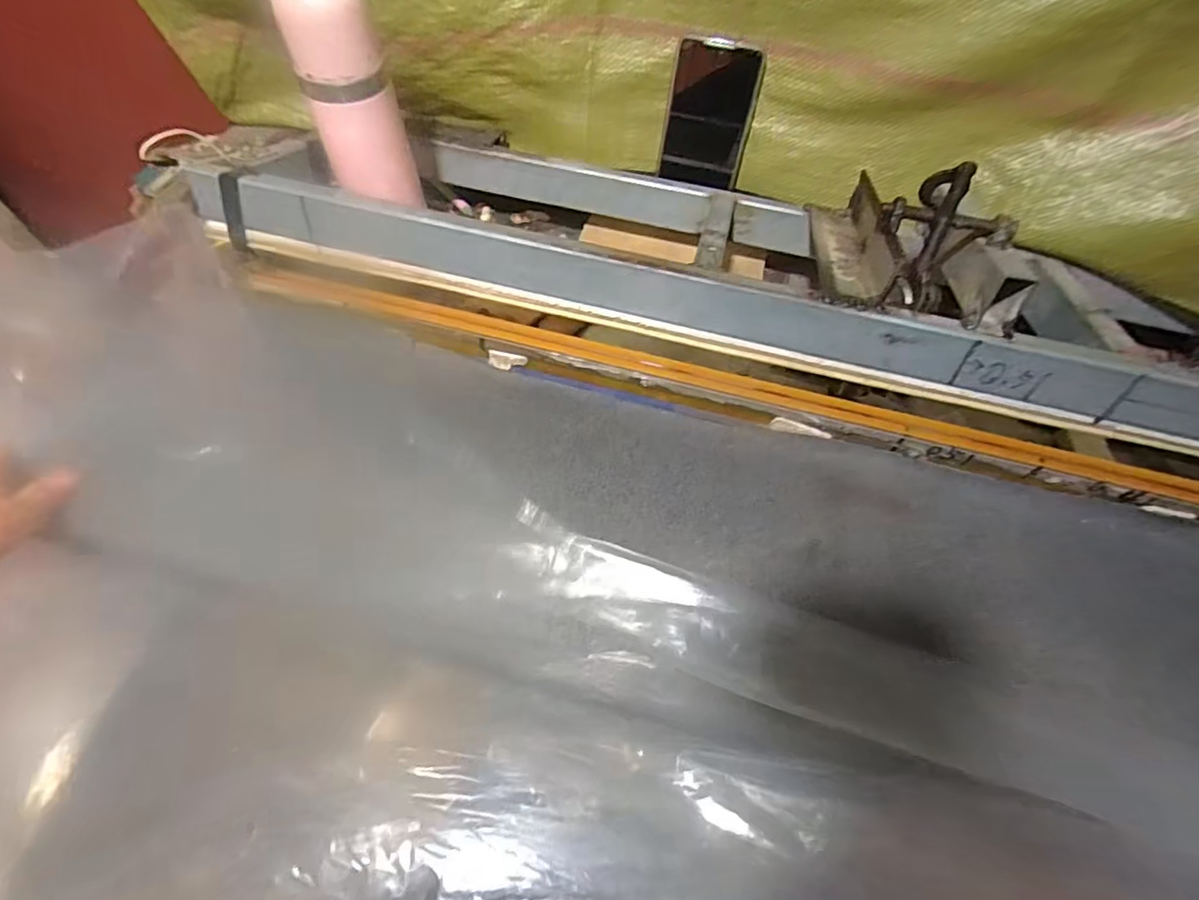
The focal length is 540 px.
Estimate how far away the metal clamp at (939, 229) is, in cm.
36.1
